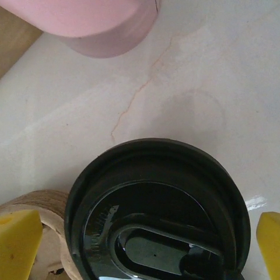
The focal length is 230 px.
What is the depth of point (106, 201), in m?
0.097
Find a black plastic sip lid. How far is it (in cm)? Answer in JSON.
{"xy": [153, 199], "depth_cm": 9.3}
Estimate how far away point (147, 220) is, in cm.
9.2
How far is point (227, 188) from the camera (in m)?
0.100
